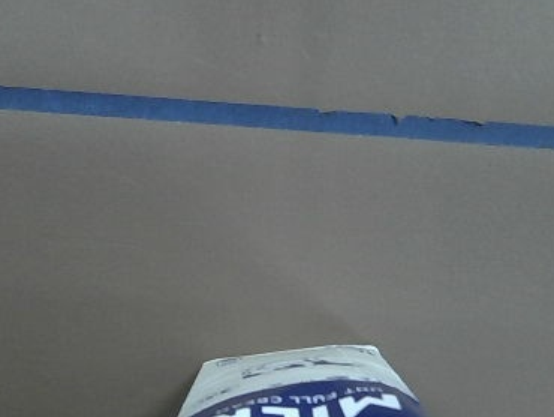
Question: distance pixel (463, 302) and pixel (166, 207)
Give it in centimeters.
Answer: 13.2 cm

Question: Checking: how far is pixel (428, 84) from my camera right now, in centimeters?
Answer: 30.0 cm

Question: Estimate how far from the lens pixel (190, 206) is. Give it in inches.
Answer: 11.7 in

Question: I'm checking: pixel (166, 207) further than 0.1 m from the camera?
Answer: yes

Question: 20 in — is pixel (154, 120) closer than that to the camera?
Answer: yes

